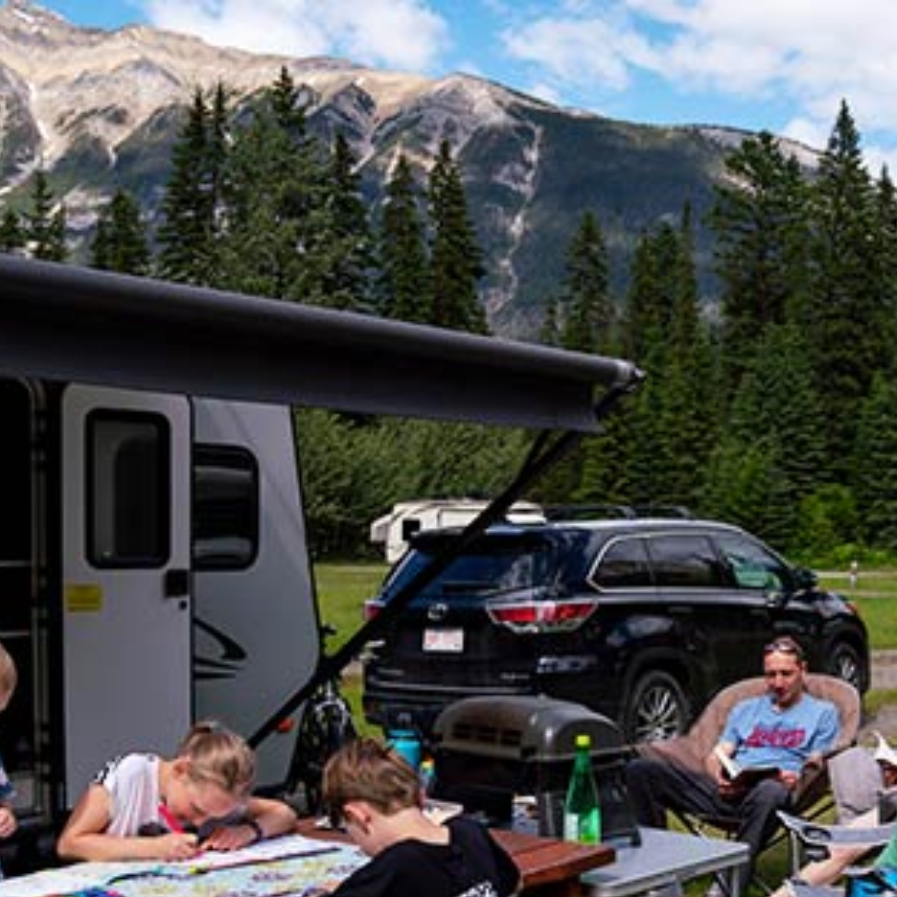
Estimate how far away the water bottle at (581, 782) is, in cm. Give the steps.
Edge pixels: (584, 734), (581, 843)
Actual span ≈ 33.6 cm
Span in the image = √((584 − 581)² + (843 − 734)²) = 109 px
Focal length ≈ 1510 px
Depth = focal length × actual span ÷ span in the image = 1510 × 33.6 ÷ 109 = 465.5 cm
